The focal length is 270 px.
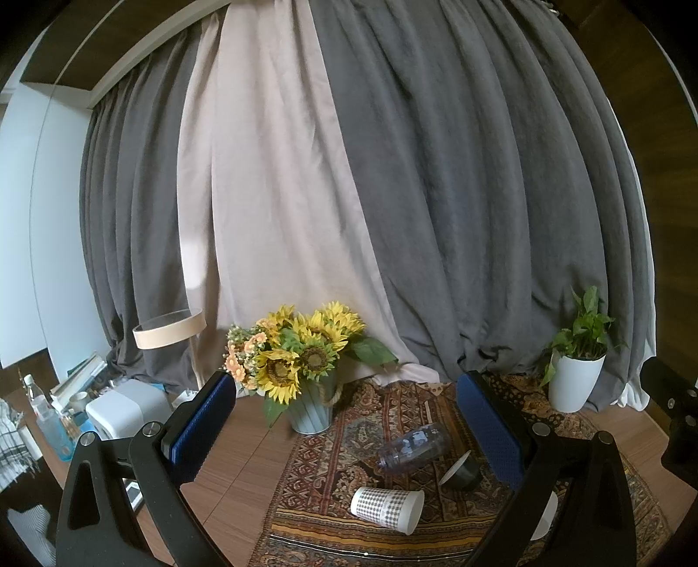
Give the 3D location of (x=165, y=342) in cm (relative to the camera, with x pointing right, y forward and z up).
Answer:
(-34.8, 42.9, -9.1)

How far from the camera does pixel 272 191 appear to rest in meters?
0.547

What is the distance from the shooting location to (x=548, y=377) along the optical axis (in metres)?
0.418

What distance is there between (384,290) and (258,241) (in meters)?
0.315

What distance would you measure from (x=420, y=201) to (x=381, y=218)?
0.357ft

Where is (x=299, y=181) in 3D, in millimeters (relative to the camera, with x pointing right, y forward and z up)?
(-98, 531, 244)

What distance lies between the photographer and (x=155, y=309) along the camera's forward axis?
64.2cm

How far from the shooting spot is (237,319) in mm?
622

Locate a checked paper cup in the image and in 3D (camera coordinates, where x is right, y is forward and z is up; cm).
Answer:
(388, 509), at (5.7, 27.4, -28.9)

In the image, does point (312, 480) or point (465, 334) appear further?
point (465, 334)

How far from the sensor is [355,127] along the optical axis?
51.6 cm

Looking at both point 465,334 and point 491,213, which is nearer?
point 491,213

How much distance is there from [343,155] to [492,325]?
1.687 feet

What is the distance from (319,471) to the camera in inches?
16.49

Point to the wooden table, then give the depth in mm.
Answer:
(244,471), 415 mm

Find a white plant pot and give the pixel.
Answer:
[574, 384]

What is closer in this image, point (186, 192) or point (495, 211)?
point (495, 211)

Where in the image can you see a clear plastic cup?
(415, 447)

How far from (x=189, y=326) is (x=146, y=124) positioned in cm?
64.3

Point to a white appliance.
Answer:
(126,412)

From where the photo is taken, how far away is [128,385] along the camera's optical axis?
0.398 metres

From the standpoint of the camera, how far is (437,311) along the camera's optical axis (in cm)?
54.3

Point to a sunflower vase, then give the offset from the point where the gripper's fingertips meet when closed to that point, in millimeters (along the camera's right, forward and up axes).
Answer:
(309,408), offset (-73, 372, -192)
